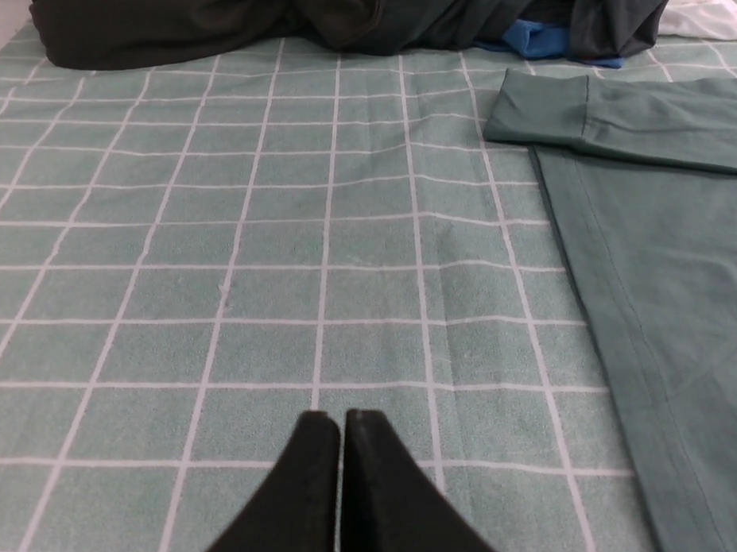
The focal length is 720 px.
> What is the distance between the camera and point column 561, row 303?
about 34.1 centimetres
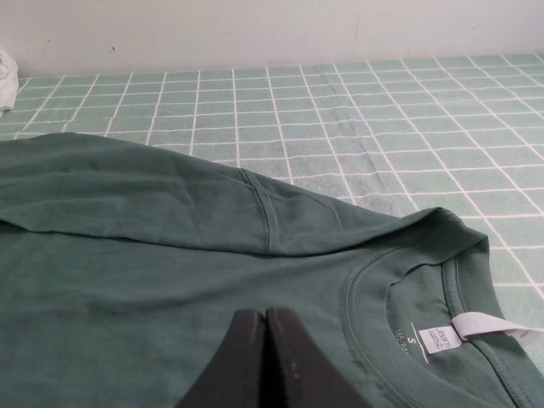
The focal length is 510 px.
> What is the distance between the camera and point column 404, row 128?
about 55.7 centimetres
